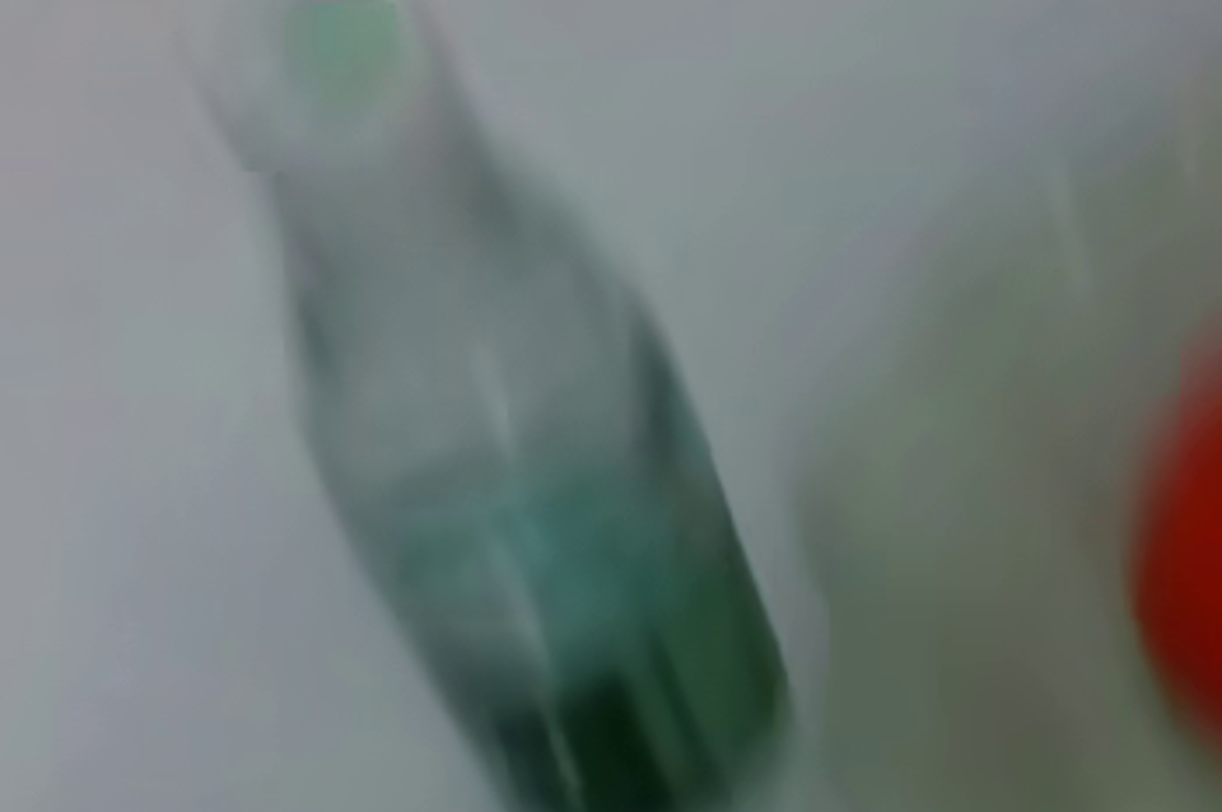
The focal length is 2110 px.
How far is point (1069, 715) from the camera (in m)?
0.39
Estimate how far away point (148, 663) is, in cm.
47.0
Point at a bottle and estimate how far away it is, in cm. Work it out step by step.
Location: (509, 456)
Opposite edges: (327, 483), (649, 321)
Apparent span = √((649 - 327)² + (483 - 321)²) = 360 px
True span ≈ 5.6 cm
Depth = focal length · true span / apparent span = 2110 · 5.6 / 360 = 32.8 cm
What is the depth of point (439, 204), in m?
0.30
